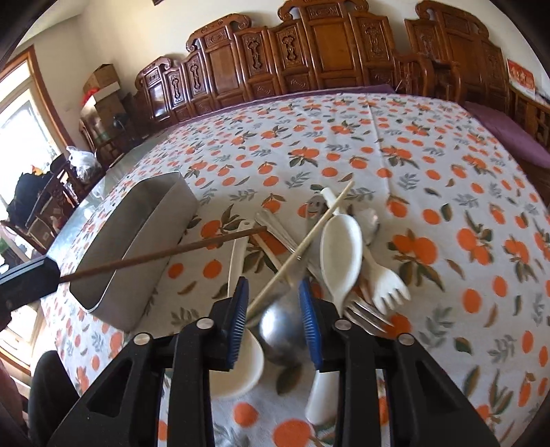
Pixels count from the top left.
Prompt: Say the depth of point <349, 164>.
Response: about 25.4 cm

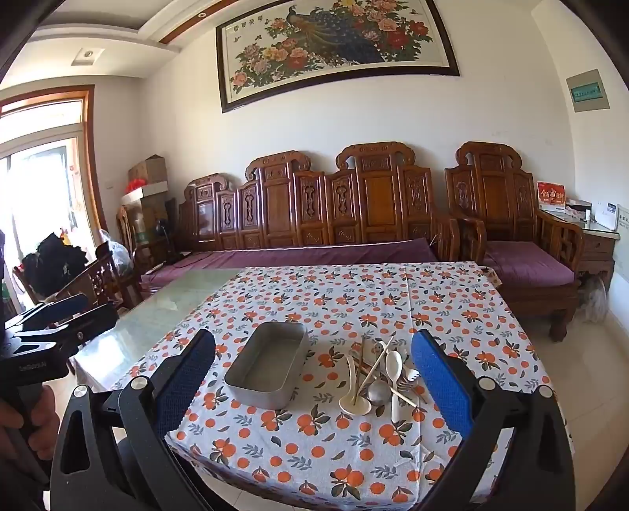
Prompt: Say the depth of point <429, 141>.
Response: about 130.8 cm

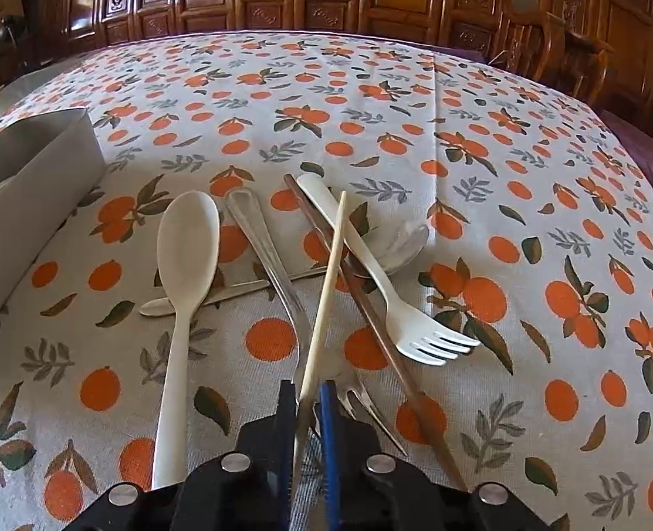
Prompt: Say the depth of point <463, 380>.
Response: about 14.1 cm

